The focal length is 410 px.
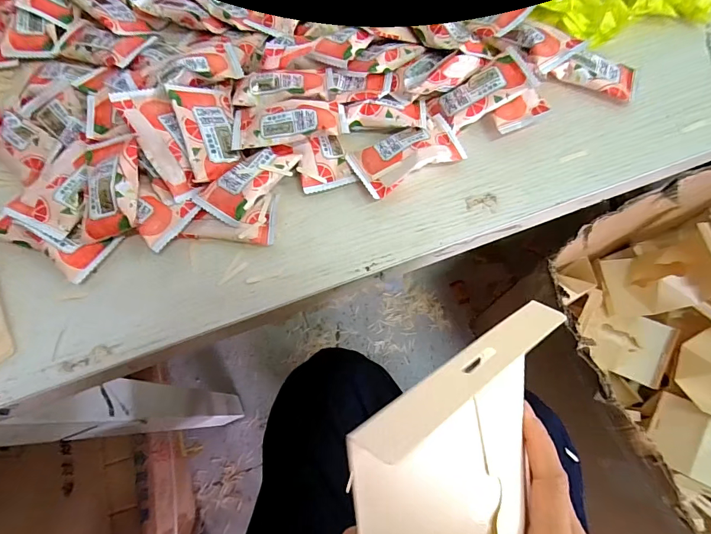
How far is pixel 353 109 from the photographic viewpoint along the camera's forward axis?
28.1 cm

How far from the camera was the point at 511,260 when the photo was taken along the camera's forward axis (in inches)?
39.75

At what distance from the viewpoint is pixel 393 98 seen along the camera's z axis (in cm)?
28.7

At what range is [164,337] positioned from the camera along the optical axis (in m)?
0.24

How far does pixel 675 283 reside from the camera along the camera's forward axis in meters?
0.73

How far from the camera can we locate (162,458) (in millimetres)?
696

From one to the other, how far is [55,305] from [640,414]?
96.2 centimetres

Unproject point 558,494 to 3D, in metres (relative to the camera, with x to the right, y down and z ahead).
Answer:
(0.106, 0.118, 0.211)

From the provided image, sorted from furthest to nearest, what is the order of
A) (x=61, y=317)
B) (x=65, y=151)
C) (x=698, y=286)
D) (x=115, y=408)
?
(x=698, y=286)
(x=115, y=408)
(x=65, y=151)
(x=61, y=317)

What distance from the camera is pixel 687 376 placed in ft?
2.44

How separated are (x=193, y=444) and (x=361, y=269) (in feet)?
2.56

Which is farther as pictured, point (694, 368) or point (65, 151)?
point (694, 368)

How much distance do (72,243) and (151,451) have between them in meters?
0.54

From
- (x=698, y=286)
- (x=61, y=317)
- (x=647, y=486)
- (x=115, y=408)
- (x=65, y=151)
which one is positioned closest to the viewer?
(x=61, y=317)

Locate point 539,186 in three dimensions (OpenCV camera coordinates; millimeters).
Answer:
(127, -55, 279)

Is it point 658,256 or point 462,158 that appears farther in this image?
point 658,256

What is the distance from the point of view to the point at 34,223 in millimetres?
246

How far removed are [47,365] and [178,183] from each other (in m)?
0.13

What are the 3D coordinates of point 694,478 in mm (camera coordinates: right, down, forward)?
(588, 367, 702)

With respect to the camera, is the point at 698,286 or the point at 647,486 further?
the point at 698,286

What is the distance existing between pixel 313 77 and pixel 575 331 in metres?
0.47

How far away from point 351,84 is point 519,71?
0.377 ft

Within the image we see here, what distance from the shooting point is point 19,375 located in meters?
0.23
